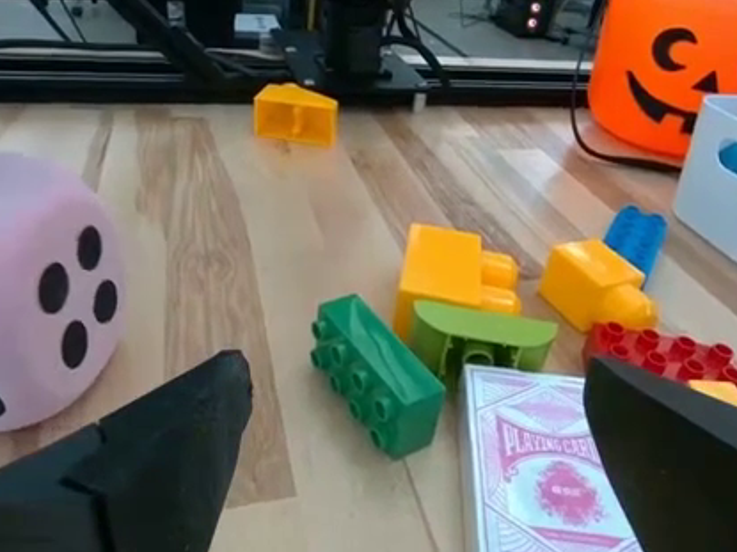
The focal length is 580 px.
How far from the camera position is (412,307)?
0.254 metres

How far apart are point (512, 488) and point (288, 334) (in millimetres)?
126

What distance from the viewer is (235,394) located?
9.8cm

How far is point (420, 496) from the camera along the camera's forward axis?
211 millimetres

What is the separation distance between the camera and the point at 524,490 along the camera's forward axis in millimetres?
196

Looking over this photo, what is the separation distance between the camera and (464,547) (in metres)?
0.196

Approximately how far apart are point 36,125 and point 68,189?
0.993ft

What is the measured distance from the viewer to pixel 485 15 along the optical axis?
459.9 centimetres

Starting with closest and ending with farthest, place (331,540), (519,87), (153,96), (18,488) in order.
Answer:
1. (18,488)
2. (331,540)
3. (153,96)
4. (519,87)

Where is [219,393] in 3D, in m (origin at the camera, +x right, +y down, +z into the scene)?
(-0.023, 0.018, 0.089)

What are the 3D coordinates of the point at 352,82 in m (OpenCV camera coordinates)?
(-0.015, -0.176, 0.527)

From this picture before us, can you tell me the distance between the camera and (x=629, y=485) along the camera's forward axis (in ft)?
0.301

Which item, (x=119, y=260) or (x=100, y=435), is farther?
(x=119, y=260)

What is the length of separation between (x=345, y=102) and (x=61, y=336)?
0.389 m

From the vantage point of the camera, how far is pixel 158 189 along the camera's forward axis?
0.379m

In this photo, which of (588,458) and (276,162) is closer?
(588,458)

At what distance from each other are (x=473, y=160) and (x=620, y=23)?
176 mm
